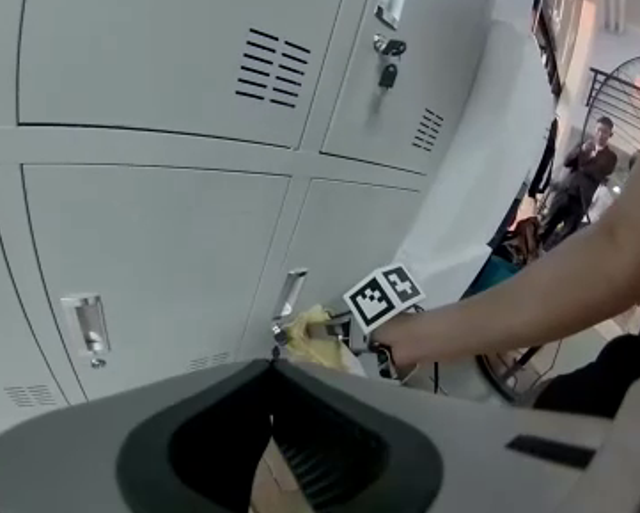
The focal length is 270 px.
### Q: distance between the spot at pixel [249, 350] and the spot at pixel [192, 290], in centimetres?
21.1 cm.

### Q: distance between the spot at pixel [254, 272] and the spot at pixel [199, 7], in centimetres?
30.0 cm.

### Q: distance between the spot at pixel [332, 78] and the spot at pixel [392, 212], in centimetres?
27.5 cm.

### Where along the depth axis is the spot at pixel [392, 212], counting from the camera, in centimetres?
48.0 cm.

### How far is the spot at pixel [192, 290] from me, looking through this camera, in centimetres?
30.5 cm.

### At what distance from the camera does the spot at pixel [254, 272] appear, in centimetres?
35.3 cm.

